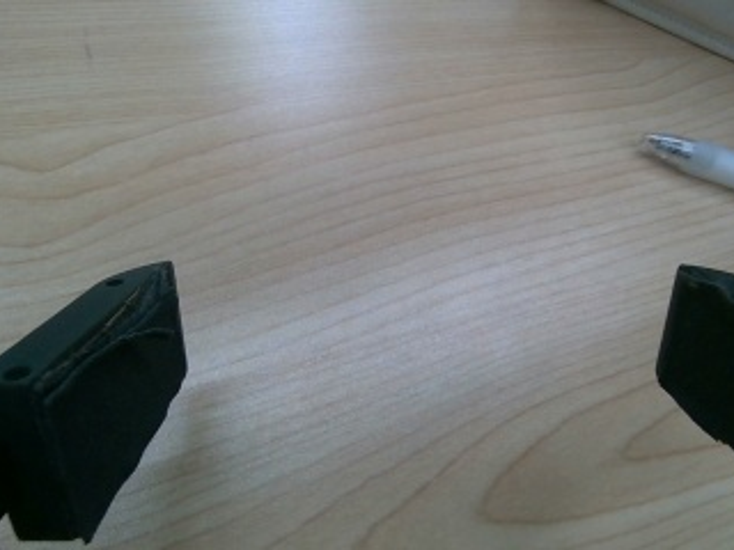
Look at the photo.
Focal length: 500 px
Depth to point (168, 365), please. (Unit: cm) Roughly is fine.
8 cm
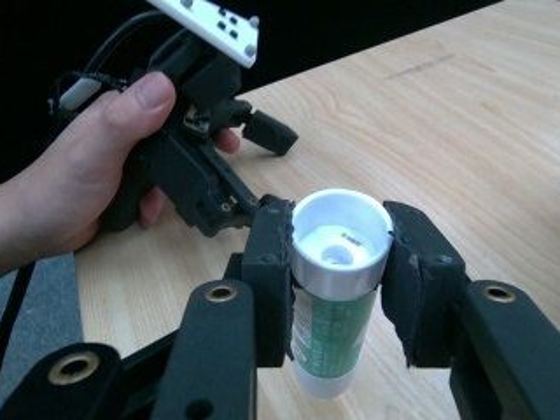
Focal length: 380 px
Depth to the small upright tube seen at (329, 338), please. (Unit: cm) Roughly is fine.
11 cm
